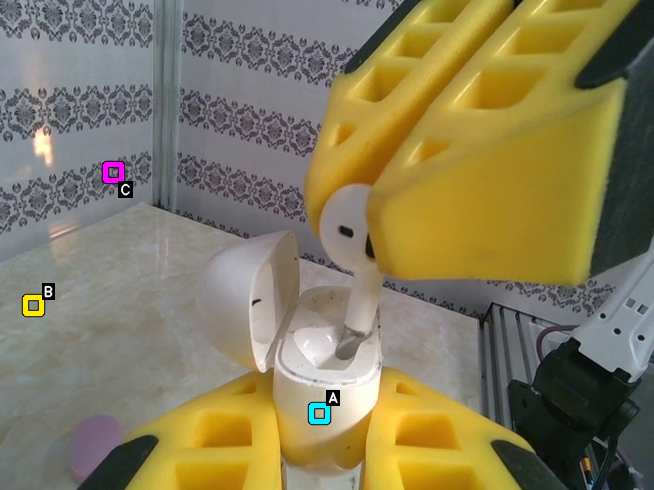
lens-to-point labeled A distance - 69 mm
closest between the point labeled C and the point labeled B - the point labeled B
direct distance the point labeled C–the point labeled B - 328 mm
